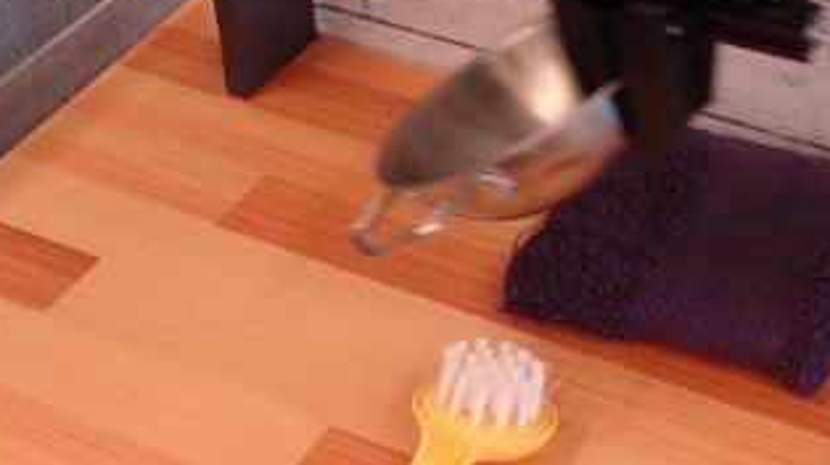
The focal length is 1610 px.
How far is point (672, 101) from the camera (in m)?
0.412
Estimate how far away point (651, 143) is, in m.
0.430
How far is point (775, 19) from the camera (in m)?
0.385
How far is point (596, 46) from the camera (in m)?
0.414
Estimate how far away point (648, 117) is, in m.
0.421
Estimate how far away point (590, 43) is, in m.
0.411
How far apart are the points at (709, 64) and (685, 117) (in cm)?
1.6
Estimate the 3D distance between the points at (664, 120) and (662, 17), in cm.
3.5
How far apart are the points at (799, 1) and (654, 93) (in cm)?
4.9
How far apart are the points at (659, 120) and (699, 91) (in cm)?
2.2
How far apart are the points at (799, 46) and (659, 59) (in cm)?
3.6
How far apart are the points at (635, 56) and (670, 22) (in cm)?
1.7
